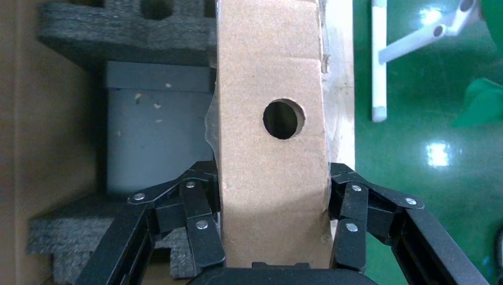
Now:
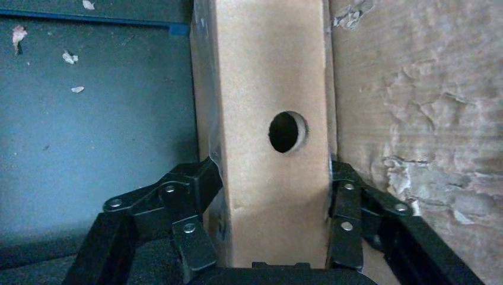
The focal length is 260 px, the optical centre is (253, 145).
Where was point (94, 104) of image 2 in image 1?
[164, 128]
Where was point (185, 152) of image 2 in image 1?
[206, 157]
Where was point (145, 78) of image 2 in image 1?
[190, 117]
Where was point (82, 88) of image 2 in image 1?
[161, 120]
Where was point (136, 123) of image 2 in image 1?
[183, 139]
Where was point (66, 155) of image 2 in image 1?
[149, 151]
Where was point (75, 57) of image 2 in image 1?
[159, 106]
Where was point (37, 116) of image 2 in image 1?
[140, 132]
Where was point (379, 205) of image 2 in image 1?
on the gripper
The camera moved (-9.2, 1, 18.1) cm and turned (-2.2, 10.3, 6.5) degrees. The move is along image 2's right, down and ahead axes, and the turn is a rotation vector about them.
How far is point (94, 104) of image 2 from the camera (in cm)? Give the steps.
Same point in image 1: (164, 128)
Lens distortion: small
With the camera's turn undone = (164, 128) rotated by (2.2, -10.3, -6.5) degrees = (105, 130)
Disparity in y = 130 - 104 = 26 px
Pixels from centre = 130 - 145 = -15 px
Depth = (focal length · move down - pixels from centre · move ahead) / disparity = (260 · 1 - (-15) · 18.1) / 26 = (260 - (-271.5)) / 26 = 531.5 / 26 = 20.4 cm
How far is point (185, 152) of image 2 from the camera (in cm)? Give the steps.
Same point in image 1: (206, 157)
Lens distortion: small
With the camera's turn undone = (206, 157) rotated by (2.2, -10.3, -6.5) degrees = (157, 156)
Disparity in x = 157 - 185 = -28 px
Pixels from centre = 157 - 253 = -96 px
Depth = (focal length · move right - pixels from centre · move ahead) / disparity = (260 · (-9.2) - (-96) · 18.1) / (-28) = (-2392 - (-1737.6)) / (-28) = -654.4 / (-28) = 23.4 cm
